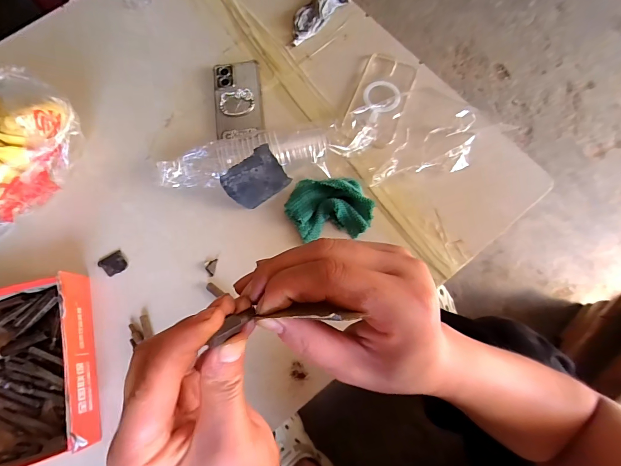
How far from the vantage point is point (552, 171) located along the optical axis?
0.976 metres

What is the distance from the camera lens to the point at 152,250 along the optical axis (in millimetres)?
487

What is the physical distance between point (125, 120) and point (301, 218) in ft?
1.100

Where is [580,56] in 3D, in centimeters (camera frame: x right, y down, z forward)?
(85.4, -55.9, 108.1)

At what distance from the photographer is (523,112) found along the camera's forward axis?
104.6 centimetres

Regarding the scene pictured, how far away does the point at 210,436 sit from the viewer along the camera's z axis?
0.529 feet

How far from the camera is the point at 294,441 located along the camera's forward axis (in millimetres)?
737

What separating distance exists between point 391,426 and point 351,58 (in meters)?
0.744

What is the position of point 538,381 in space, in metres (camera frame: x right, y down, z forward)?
(0.180, 0.117, 0.268)

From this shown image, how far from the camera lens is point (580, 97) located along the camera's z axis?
106.8cm

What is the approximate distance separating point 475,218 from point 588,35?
1.123 metres

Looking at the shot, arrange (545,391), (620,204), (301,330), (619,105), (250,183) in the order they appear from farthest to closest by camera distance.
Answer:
(619,105) > (620,204) > (250,183) > (545,391) > (301,330)

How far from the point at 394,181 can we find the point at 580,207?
662 millimetres

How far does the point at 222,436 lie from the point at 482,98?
1.177 meters

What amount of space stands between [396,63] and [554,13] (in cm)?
102.3

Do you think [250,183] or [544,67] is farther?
[544,67]

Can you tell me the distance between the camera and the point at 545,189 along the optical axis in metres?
0.490

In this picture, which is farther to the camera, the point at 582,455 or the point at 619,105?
the point at 619,105

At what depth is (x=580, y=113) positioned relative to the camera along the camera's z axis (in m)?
1.046

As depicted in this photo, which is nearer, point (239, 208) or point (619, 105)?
point (239, 208)

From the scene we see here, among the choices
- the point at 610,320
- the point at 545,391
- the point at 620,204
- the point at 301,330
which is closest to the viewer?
the point at 301,330

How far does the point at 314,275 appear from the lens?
0.513ft

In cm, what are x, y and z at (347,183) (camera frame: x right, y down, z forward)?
(5.2, -6.9, 47.4)
